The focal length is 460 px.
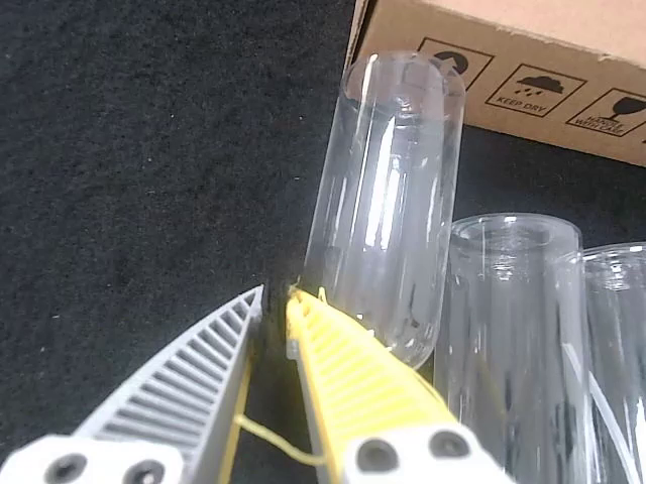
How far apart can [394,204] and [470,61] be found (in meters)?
0.05

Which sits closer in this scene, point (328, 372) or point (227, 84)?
point (328, 372)

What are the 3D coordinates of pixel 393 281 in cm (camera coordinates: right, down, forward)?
(2.1, 1.2, 12.1)

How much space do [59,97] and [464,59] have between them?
0.14m

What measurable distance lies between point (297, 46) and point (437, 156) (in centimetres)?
8.2

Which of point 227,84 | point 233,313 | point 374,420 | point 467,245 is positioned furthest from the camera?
point 227,84

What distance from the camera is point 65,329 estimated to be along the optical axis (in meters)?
0.14

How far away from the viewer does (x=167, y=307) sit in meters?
0.14

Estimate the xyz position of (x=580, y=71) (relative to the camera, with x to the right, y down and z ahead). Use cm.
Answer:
(7.8, -4.8, 13.4)

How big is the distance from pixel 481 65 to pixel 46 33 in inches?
5.95

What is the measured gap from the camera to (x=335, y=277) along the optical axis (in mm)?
126

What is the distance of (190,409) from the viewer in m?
0.09

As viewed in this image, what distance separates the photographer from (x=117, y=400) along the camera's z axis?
0.09 metres

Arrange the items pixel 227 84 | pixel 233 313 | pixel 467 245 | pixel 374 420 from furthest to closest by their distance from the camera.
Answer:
pixel 227 84
pixel 467 245
pixel 233 313
pixel 374 420

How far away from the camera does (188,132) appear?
162mm

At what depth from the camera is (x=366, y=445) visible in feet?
0.25

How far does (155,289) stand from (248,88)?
0.08 m

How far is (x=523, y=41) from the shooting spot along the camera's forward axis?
0.13 meters

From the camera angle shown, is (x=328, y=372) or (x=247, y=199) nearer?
(x=328, y=372)

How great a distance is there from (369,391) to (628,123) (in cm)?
13.1

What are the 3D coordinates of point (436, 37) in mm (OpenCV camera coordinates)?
(36, -57, 132)

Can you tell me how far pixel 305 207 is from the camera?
16.0cm

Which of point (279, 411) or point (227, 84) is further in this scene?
point (227, 84)
